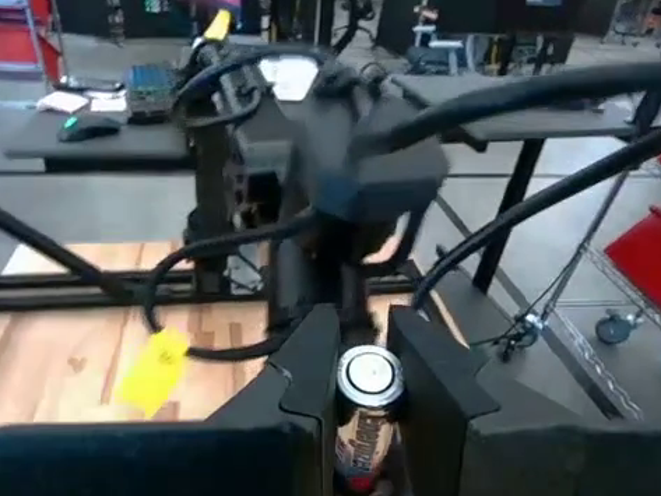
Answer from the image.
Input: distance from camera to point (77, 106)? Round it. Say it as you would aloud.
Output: One hundred four centimetres
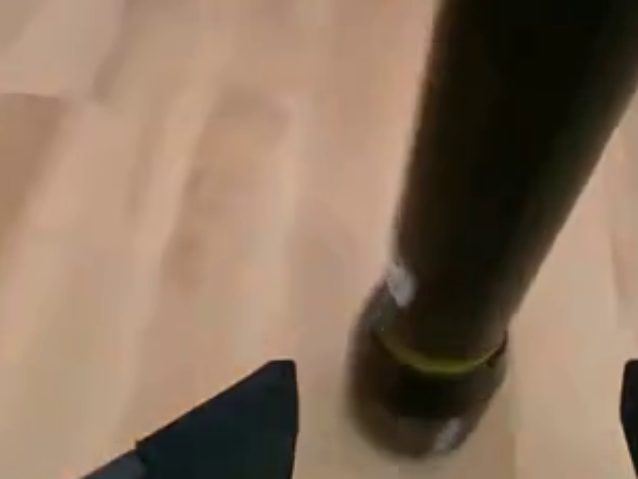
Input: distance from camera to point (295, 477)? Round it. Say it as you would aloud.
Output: Twenty-two centimetres
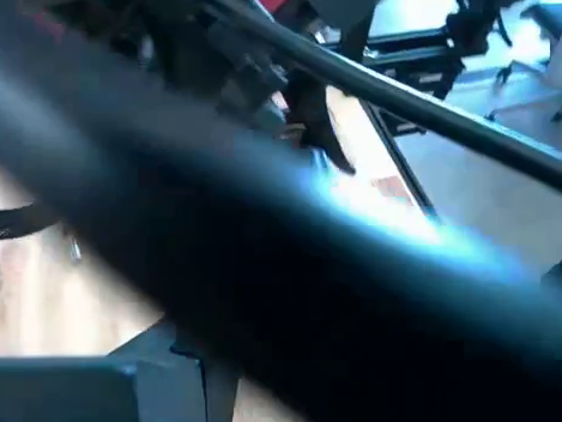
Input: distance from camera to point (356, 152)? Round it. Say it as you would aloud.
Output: Fifty-five centimetres
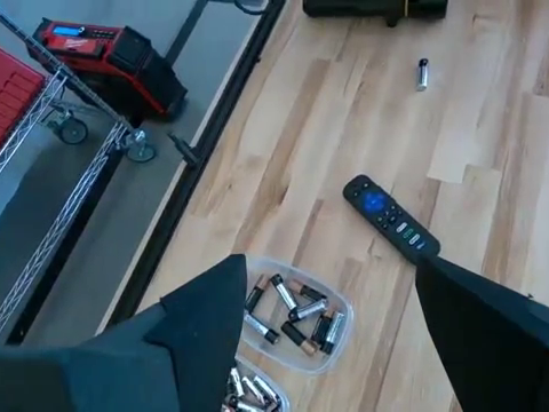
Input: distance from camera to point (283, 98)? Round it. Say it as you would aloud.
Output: Fifty-nine centimetres
